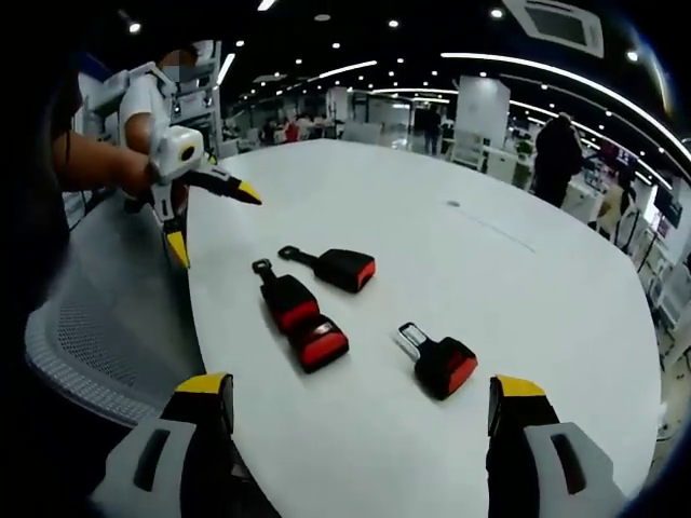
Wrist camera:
**Question:** What's the distance to point (x=370, y=105) from the camera position?
Options: 4.74 meters | 8.42 meters
**Answer:** 4.74 meters

**Question:** Which is closer to the camera if you compare point (x=524, y=134) and point (x=412, y=413)?
Options: point (x=524, y=134) | point (x=412, y=413)
**Answer:** point (x=412, y=413)

**Question:** Need to know the nearer one: point (x=366, y=86) or point (x=311, y=386).
Options: point (x=311, y=386) | point (x=366, y=86)
**Answer:** point (x=311, y=386)

**Question:** What depth would a depth sensor at the camera report for point (x=303, y=96)?
Options: 4.78 meters | 2.71 meters
**Answer:** 4.78 meters

**Question:** Find the distance between point (x=526, y=321) and the camera.
Options: 0.25 meters | 0.42 meters
**Answer:** 0.25 meters

**Question:** Measure how far point (x=524, y=134) and point (x=366, y=86) are from each other.
Options: 2.53 meters | 4.19 meters | 6.96 meters
**Answer:** 4.19 meters

**Question:** Q: distance between point (x=303, y=96) and point (x=526, y=321)?
Options: 6.67 meters | 11.44 meters
**Answer:** 6.67 meters

